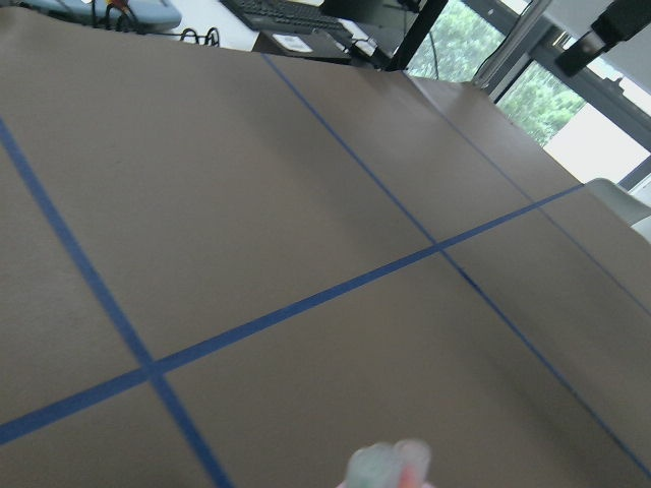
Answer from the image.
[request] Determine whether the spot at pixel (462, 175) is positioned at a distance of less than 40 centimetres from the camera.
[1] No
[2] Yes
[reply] [1]
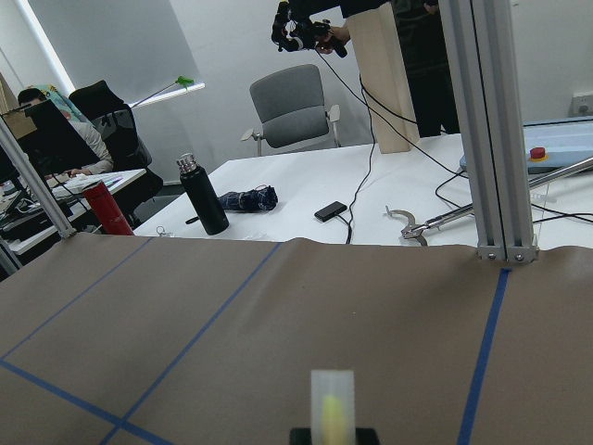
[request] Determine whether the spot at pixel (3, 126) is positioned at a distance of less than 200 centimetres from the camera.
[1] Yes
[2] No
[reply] [1]
